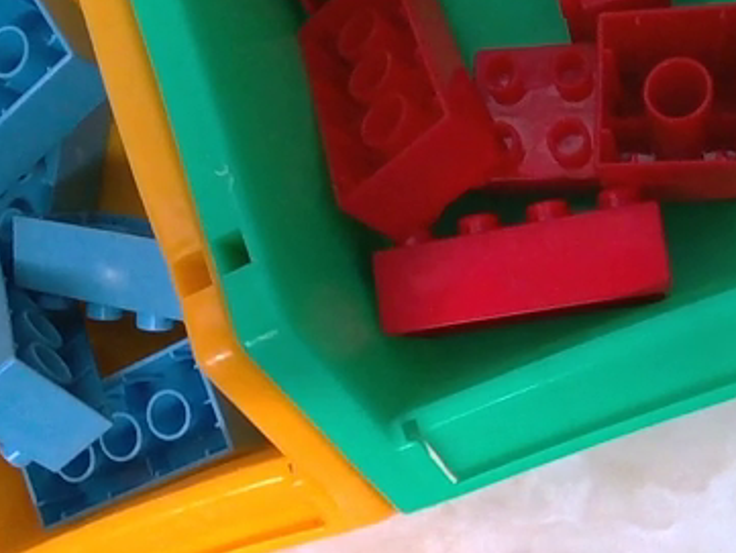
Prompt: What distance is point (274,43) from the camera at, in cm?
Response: I'd estimate 19.0 cm.

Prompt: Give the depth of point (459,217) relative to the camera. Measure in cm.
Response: The camera is 19.1 cm from point (459,217).

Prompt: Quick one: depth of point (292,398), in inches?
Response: It's 5.9 in away.

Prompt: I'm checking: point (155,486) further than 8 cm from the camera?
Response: yes

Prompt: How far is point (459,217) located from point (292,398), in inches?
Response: About 2.6 in, straight-line.

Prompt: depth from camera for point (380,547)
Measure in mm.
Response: About 214 mm.

